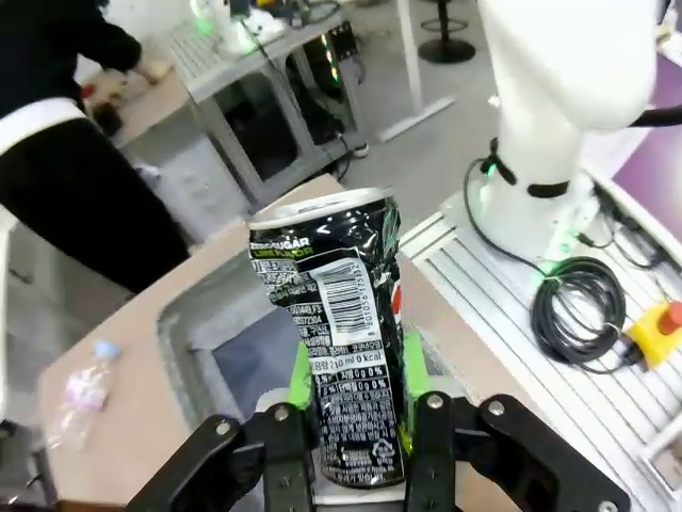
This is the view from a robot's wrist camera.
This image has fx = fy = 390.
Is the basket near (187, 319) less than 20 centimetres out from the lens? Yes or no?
No.

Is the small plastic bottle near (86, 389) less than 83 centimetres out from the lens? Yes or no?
Yes.

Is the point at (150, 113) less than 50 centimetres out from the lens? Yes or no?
No.

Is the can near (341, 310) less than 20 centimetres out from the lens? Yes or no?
Yes.

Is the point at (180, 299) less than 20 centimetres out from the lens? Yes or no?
No.

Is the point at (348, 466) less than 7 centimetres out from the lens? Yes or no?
No.

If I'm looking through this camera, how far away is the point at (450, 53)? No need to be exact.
222 centimetres.

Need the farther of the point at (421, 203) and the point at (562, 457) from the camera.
The point at (421, 203).

